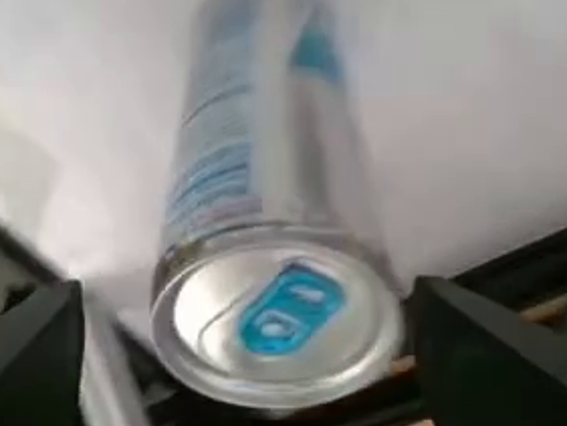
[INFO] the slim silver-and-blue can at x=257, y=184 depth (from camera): 13.9 centimeters
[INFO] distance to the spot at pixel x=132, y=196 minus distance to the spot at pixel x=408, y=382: -7.3 centimeters
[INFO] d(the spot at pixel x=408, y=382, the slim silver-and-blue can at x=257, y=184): 24.7 centimeters
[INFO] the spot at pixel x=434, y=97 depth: 25.7 centimeters
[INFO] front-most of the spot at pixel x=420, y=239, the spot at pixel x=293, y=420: the spot at pixel x=420, y=239
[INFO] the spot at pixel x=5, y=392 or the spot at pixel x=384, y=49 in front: the spot at pixel x=5, y=392
